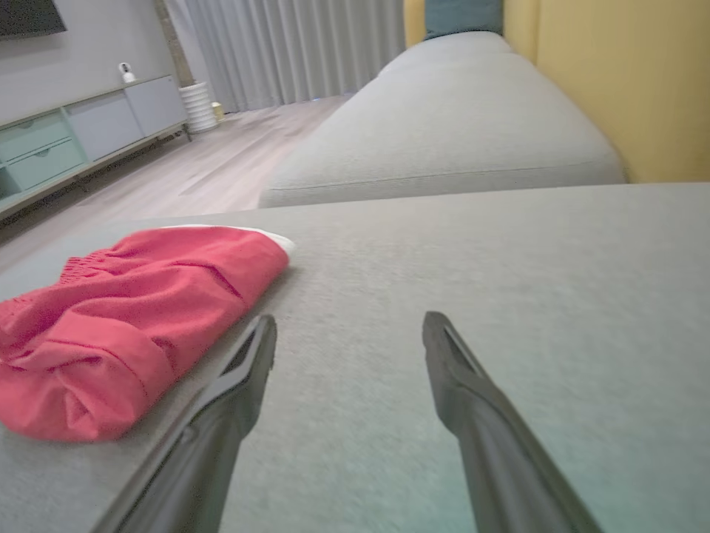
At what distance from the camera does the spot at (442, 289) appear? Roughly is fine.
22 cm
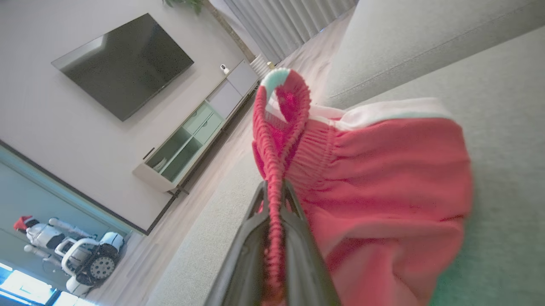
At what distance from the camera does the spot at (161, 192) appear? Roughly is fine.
217 cm
